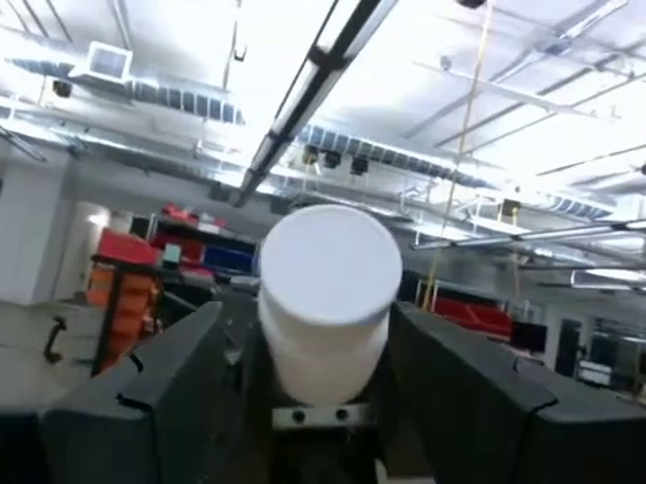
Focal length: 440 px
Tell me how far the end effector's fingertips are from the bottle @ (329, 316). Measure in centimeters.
about 0.8 centimeters
